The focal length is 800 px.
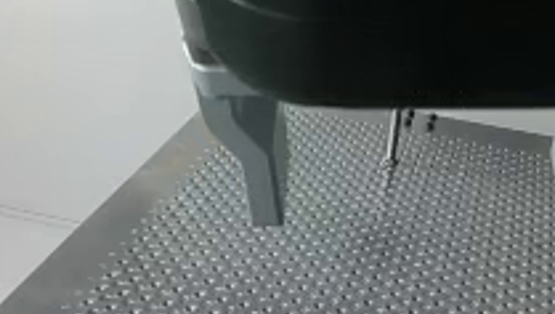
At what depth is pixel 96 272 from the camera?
28.22 inches

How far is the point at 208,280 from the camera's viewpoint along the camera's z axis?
71.4 centimetres

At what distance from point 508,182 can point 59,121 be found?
122.1cm

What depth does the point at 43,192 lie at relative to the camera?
6.490 feet

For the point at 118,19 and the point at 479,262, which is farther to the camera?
the point at 118,19

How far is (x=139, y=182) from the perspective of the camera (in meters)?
0.85

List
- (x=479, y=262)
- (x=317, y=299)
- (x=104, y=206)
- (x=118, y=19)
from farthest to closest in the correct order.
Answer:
1. (x=118, y=19)
2. (x=104, y=206)
3. (x=479, y=262)
4. (x=317, y=299)

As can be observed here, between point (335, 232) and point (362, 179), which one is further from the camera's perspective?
point (362, 179)

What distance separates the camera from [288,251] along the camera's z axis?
75.9 cm

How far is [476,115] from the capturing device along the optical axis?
1.07 m

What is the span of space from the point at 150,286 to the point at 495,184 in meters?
0.41

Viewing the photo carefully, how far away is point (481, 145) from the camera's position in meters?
0.98

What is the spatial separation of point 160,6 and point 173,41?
0.07m

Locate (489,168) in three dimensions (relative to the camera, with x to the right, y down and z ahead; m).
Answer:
(0.250, 0.014, 0.933)

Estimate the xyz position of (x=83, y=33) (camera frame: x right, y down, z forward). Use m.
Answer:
(-0.397, -0.254, 1.731)

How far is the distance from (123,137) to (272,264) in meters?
1.15

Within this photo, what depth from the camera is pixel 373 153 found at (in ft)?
3.12

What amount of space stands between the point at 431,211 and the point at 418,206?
0.01 metres

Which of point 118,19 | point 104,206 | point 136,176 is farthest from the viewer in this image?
point 118,19

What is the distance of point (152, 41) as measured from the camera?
5.551 ft

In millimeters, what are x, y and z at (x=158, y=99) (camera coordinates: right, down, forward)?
(-252, -121, 1756)

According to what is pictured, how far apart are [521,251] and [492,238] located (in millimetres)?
34

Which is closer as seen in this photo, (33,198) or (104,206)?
(104,206)
